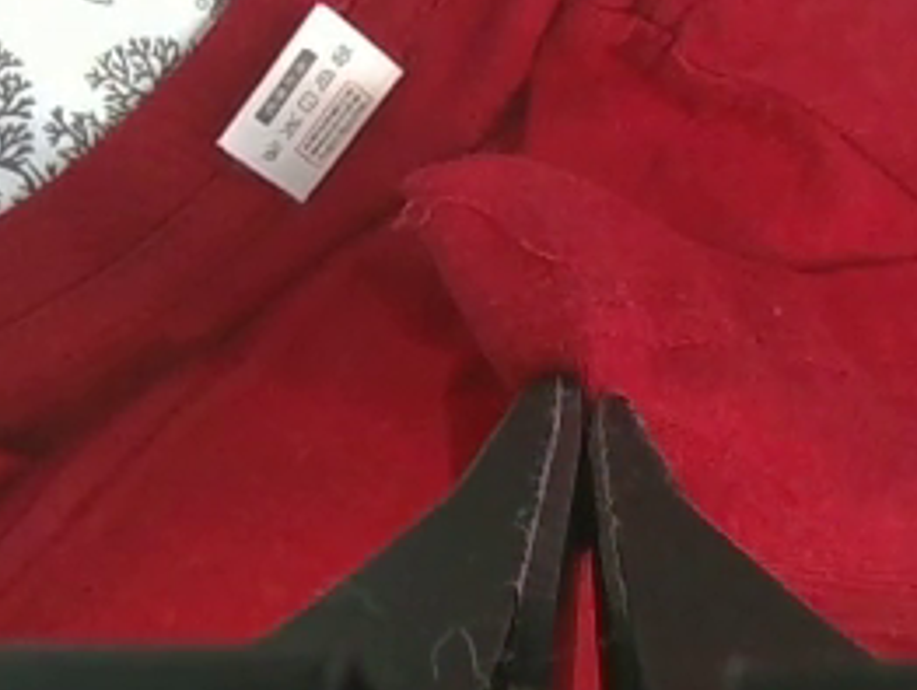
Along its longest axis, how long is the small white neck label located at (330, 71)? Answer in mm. 25 mm.
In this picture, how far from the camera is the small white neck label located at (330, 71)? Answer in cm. 20.1 cm.
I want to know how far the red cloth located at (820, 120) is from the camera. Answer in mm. 234 mm.
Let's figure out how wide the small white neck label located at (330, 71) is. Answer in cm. 1.6 cm.
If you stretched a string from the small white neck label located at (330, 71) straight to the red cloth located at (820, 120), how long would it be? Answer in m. 0.084 m.
